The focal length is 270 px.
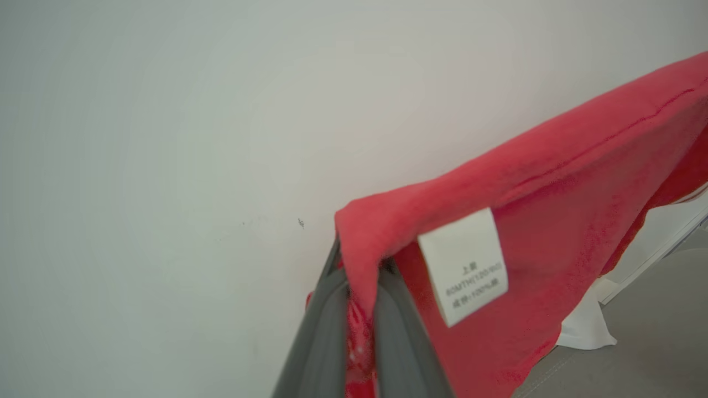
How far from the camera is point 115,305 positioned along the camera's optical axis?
20.6 centimetres

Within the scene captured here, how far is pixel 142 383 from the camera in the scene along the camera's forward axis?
0.738 feet

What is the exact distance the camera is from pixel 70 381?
20.5cm

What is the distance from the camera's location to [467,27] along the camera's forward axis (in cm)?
38.3

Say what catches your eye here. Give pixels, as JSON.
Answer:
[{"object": "white label", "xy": [464, 266]}, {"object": "wall", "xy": [166, 138]}, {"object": "garment", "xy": [552, 183]}]

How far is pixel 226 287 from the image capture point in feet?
0.81

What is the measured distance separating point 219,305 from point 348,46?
0.34 metres

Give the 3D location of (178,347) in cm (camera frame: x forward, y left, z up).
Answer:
(22.7, 15.0, -13.6)

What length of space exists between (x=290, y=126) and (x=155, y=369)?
0.28 m

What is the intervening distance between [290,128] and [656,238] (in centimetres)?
62.6

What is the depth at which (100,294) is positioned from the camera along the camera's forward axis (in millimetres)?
211

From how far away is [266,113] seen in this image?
0.34m

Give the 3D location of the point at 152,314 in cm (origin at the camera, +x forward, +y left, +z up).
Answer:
(21.3, 16.2, -10.1)

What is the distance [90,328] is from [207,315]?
86mm

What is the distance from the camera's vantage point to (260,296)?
0.27m
